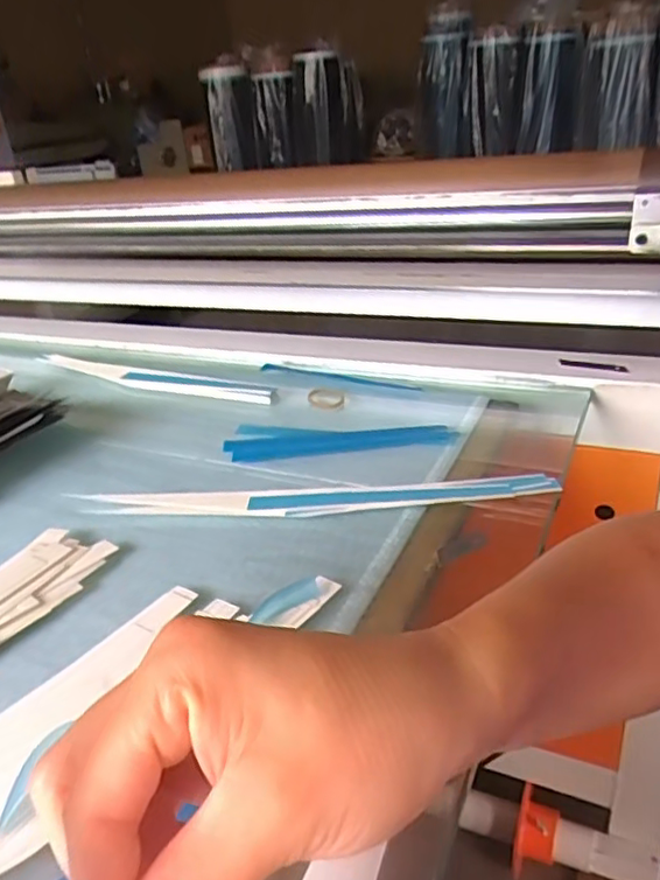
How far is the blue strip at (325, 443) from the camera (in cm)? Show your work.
Opposite edges: (223, 442), (451, 440)
Physical span ≈ 22.0 cm
Apparent span = √((451 - 223)² + (442 - 440)²) = 228 px
Focal length ≈ 680 px
Depth = focal length × physical span / apparent span = 680 × 22.0 / 228 = 65.6 cm
